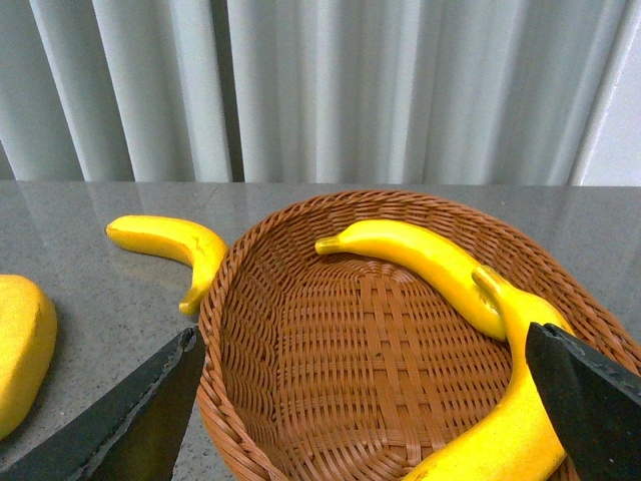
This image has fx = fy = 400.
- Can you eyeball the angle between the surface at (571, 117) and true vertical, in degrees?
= 2
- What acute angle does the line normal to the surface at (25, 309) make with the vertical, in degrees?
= 12
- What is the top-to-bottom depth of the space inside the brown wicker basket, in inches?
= 2.2
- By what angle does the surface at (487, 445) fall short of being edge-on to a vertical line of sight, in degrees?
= 83
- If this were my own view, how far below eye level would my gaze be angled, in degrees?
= 29
